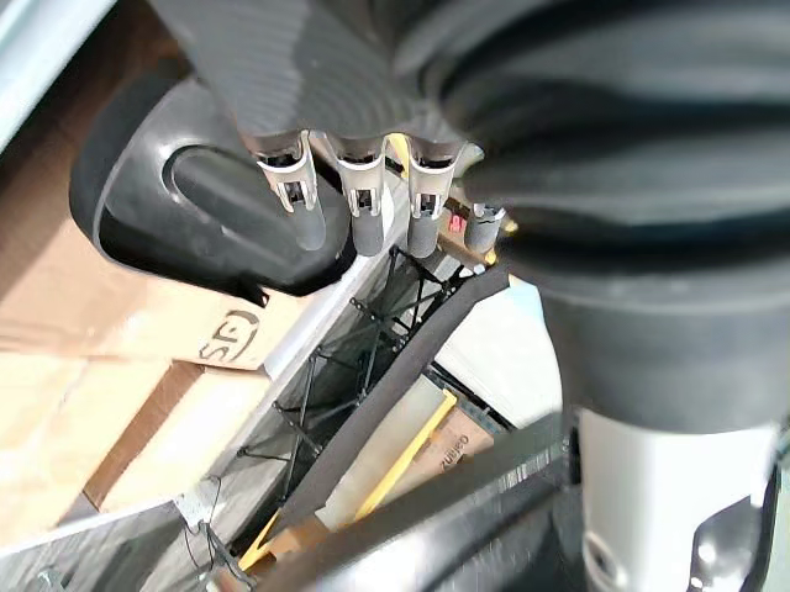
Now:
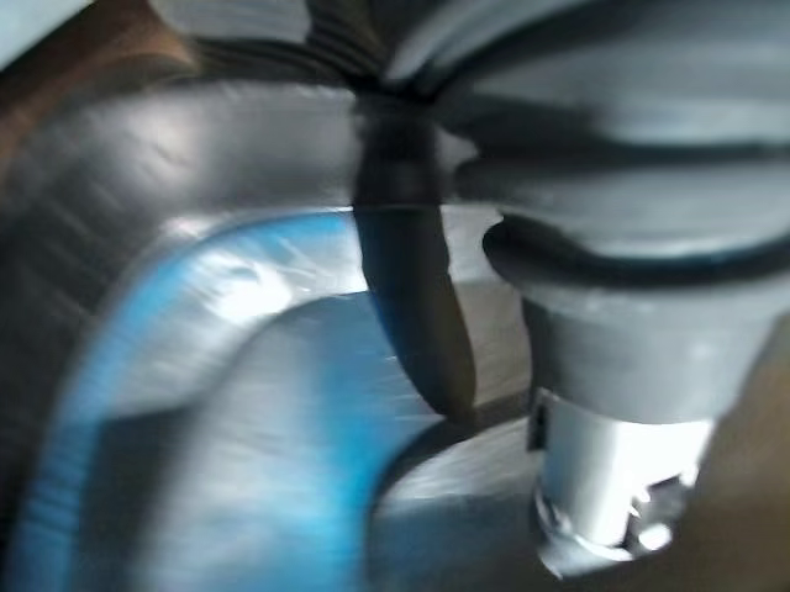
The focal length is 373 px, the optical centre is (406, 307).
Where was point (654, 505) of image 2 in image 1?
moved
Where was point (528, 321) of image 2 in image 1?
on the gripper
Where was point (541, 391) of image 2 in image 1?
on the gripper
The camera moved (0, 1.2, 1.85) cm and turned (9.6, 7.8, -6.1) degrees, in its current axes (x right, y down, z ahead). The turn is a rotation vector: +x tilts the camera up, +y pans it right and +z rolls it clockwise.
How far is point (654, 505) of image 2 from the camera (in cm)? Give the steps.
In image 1: it moved, so can't triangulate
Depth ≈ 10.5 cm
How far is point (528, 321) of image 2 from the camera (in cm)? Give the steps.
In image 1: it moves with the camera, so can't triangulate
Depth ≈ 8.6 cm
